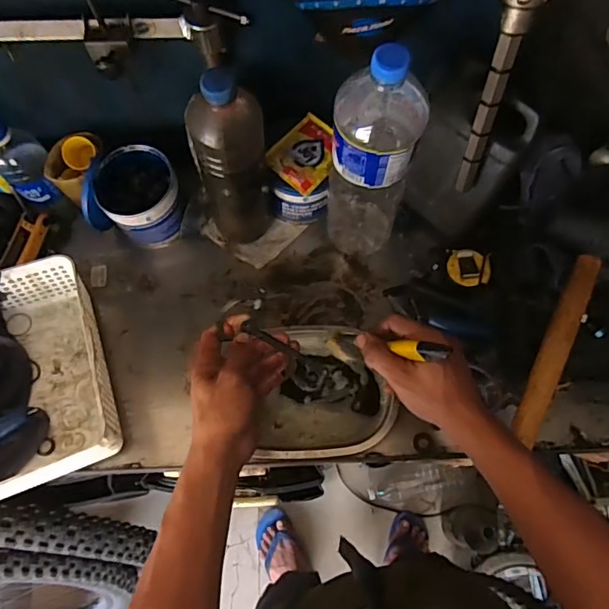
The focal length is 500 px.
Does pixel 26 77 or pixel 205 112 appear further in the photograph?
pixel 26 77

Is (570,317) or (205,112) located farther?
(570,317)

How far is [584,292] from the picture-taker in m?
0.545

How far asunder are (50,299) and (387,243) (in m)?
0.456

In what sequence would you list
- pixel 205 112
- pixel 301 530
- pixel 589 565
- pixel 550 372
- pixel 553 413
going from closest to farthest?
1. pixel 589 565
2. pixel 205 112
3. pixel 550 372
4. pixel 553 413
5. pixel 301 530

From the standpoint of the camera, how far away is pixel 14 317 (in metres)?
0.643

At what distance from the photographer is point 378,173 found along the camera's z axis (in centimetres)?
48.2

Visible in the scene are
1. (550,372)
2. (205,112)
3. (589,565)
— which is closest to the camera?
(589,565)

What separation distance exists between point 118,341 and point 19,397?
13.0 cm

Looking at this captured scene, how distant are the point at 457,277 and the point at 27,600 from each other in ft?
4.424

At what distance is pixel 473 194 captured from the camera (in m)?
0.605

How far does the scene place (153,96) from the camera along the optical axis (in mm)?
595

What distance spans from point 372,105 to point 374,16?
0.382ft

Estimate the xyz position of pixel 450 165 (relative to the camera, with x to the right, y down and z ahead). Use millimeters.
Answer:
(182, -173, 614)

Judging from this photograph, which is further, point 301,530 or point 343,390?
point 301,530

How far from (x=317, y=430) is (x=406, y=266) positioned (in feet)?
0.819

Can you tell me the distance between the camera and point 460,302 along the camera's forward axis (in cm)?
63.3

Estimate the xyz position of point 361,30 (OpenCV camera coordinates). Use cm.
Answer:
(5.5, -26.9, 48.5)

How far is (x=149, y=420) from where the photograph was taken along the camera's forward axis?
0.626 m

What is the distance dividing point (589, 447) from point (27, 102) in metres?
0.795

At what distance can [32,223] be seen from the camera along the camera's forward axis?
0.667m

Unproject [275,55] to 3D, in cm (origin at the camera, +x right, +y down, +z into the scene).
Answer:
(-3.3, -27.6, 55.0)

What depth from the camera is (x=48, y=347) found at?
2.070 ft
